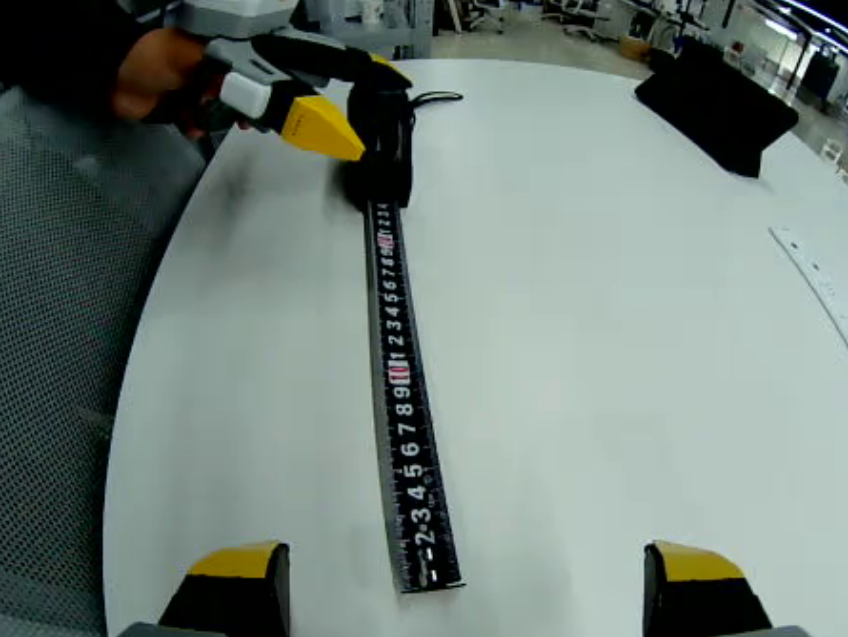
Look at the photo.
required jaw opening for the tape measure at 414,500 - 0.9 inches.
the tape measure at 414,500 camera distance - 6.3 inches.
